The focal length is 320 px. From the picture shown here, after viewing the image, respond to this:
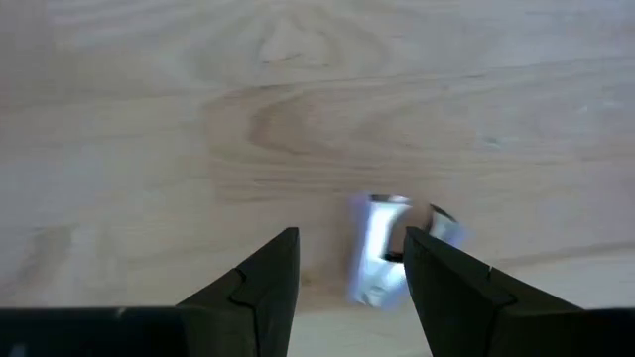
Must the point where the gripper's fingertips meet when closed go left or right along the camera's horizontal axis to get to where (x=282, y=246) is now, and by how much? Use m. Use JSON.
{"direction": "left", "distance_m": 0.021}

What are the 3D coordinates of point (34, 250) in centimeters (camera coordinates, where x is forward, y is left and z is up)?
(14.1, 12.7, -3.0)

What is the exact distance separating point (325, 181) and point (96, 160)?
99 millimetres

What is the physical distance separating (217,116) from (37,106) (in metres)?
0.071

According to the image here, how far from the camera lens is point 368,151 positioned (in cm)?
14.6

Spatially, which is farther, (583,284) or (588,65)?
(583,284)

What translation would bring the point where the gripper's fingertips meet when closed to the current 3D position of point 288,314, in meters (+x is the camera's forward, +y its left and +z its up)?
(-0.023, 0.019, -0.017)

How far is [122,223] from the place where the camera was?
0.142 metres

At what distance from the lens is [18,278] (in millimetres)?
143

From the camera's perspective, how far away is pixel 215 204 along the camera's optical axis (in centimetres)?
14.5

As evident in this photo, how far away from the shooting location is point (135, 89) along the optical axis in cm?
13.0

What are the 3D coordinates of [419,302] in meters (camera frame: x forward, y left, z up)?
(0.092, -0.029, -0.035)

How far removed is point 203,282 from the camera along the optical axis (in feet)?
0.502

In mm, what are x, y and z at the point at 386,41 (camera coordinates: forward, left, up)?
(136, -28, 60)

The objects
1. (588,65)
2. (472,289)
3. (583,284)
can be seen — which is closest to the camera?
(472,289)

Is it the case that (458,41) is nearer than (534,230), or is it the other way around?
(458,41)

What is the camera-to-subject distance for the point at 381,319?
0.553 ft

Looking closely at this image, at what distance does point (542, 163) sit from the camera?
0.157m

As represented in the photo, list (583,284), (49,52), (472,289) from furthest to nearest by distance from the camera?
(583,284), (49,52), (472,289)

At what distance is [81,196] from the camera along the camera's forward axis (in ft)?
0.452

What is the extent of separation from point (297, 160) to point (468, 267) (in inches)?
3.46

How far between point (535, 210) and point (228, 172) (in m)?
0.153

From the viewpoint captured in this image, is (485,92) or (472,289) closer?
(472,289)

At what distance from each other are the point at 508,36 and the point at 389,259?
0.115m

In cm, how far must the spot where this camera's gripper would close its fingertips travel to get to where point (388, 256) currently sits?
5.6

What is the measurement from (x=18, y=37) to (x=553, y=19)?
0.721 feet

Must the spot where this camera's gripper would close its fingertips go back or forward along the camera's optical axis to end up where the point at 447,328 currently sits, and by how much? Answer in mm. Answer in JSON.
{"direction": "back", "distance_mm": 34}
